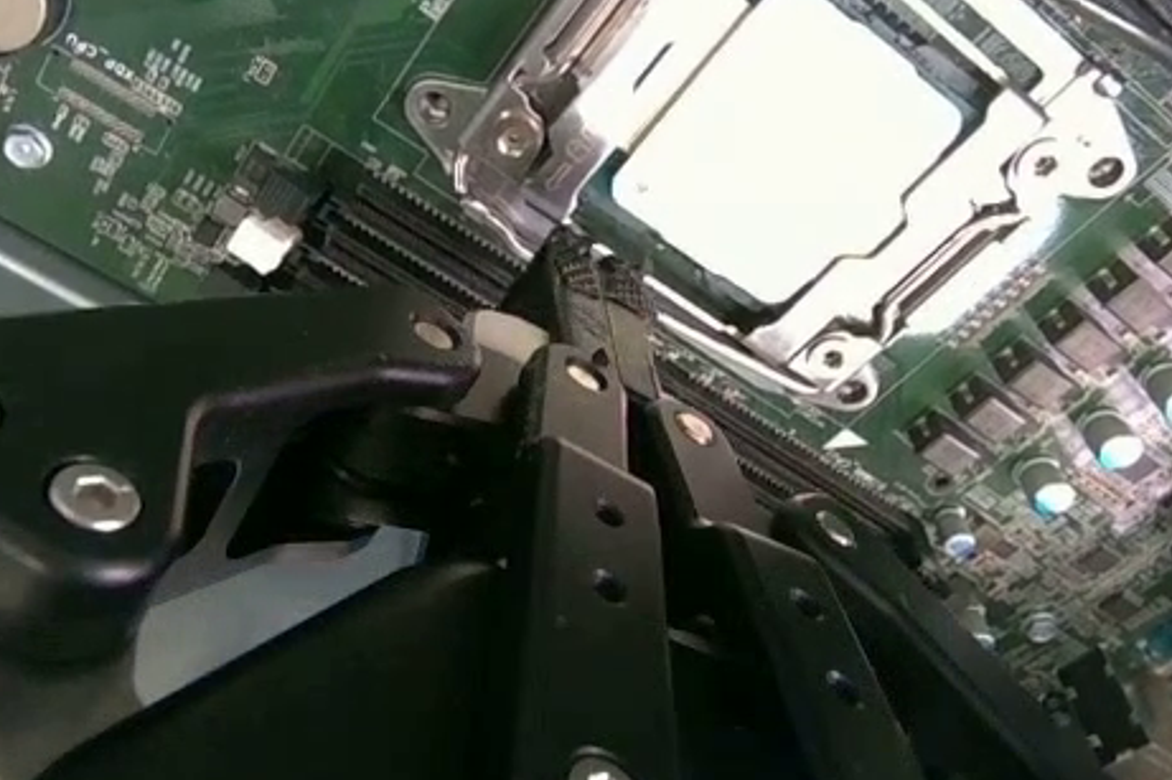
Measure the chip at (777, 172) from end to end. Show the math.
Actual size ≈ 4.3 cm
Edges: (705, 266), (881, 39)
Size in pixels = √((881 − 705)² + (266 − 39)²) = 287 px
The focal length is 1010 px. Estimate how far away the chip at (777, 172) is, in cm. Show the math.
Distance = focal length × actual size / size in pixels = 1010 × 4.3 / 287 = 15.1 cm
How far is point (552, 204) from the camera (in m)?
0.164
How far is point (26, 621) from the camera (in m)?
0.066
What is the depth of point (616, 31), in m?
0.148
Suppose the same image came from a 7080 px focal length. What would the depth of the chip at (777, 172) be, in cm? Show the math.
Distance = focal length × actual size / size in pixels = 7080 × 4.3 / 287 = 106.1 cm
